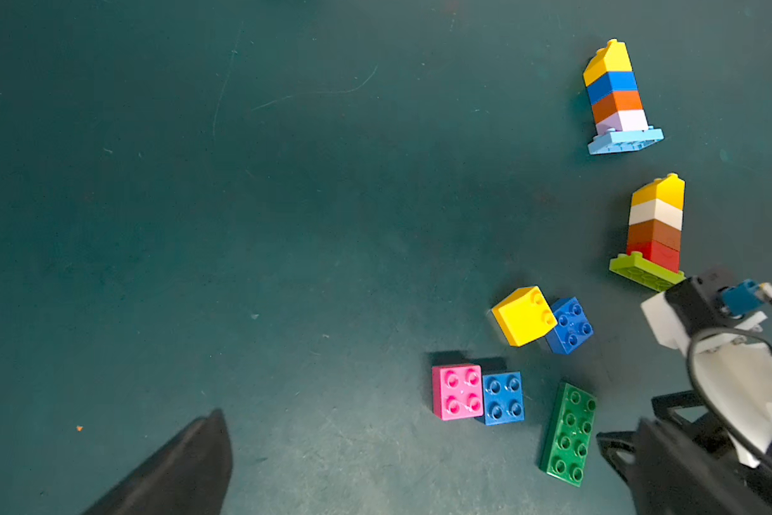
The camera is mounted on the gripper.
Input: From the jaws, how far left or right is the pink brick at [456, 392]? Measure in m. Digits only. Positive means right.
Output: +0.017
Input: The long green brick at [568, 434] is to the right of the end effector, true?
Output: yep
Input: So is the tipped yellow brick at [521, 316] left of the fingers, or right of them?
Output: right
